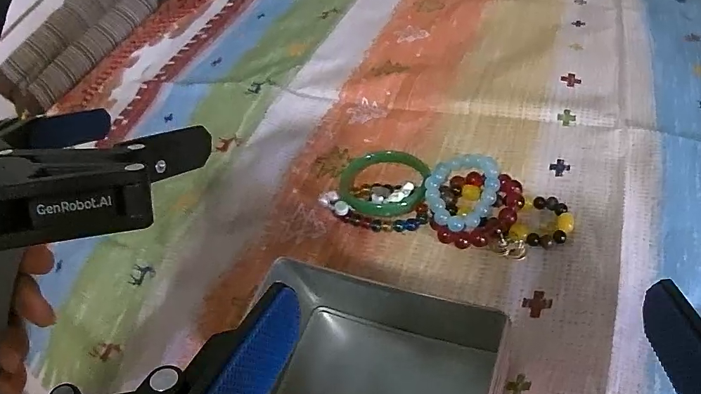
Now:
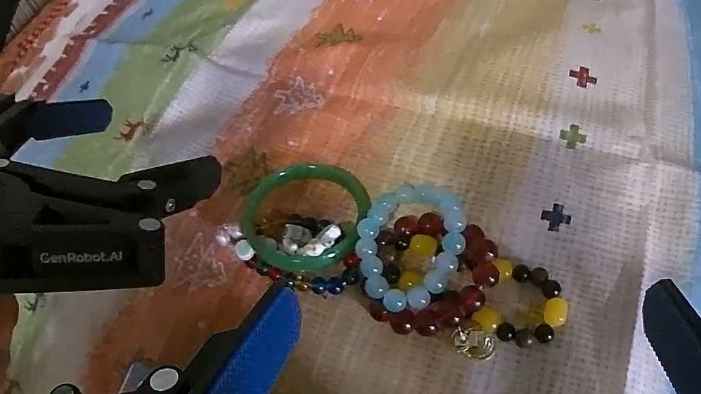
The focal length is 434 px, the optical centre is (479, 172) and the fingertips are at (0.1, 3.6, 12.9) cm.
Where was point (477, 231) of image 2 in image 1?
[507, 177]
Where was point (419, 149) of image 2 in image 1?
[461, 136]
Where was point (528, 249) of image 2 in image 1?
[543, 189]
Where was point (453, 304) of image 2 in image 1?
[496, 223]
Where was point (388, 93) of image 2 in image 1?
[433, 103]
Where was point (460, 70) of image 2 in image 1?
[483, 83]
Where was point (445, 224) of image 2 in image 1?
[485, 177]
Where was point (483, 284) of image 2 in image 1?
[514, 206]
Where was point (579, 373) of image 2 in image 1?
[587, 260]
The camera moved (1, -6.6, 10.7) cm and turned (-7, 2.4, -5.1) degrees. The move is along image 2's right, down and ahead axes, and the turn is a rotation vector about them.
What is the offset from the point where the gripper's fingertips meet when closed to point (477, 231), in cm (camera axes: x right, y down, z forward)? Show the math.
In image 1: (507, 177)
Lens distortion: small
Without the rotation = (507, 177) rotated by (7, -2.4, 5.1) degrees = (491, 126)
Parallax in y = 126 - 231 = -105 px
Pixels from centre = 126 - 172 = -46 px
Depth = (focal length * move down - pixels from centre * move ahead) / parallax = (434 * (-6.6) - (-46) * 10.7) / (-105) = (-2864.4 - (-492.2)) / (-105) = -2372.2 / (-105) = 22.6 cm
Right of the camera = (x - centre x) * depth / focal length = (477 - 479) * 22.6 / 434 = -0.1 cm
Down from the camera = (y - centre y) * depth / focal length = (231 - 172) * 22.6 / 434 = 3.1 cm
Offset = (right, down, depth) - fingertips = (-0.1, 3.1, 22.6) - (0.1, 3.6, 12.9) = (-0.2, -0.5, 9.7) cm
Between the fingers? no
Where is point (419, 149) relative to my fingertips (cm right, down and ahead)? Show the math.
In image 1: (461, 136)
Lens distortion: small
Without the rotation = (461, 136) rotated by (7, -2.4, 5.1) degrees = (448, 79)
Parallax in y = 79 - 149 = -70 px
Pixels from centre = 79 - 172 = -93 px
Depth = (focal length * move down - pixels from centre * move ahead) / parallax = (434 * (-6.6) - (-93) * 10.7) / (-70) = (-2864.4 - (-995.1)) / (-70) = -1869.3 / (-70) = 26.7 cm
Right of the camera = (x - centre x) * depth / focal length = (419 - 479) * 26.7 / 434 = -3.7 cm
Down from the camera = (y - centre y) * depth / focal length = (149 - 172) * 26.7 / 434 = -1.4 cm
Offset = (right, down, depth) - fingertips = (-3.7, -1.4, 26.7) - (0.1, 3.6, 12.9) = (-3.8, -5.0, 13.8) cm
Between the fingers? no
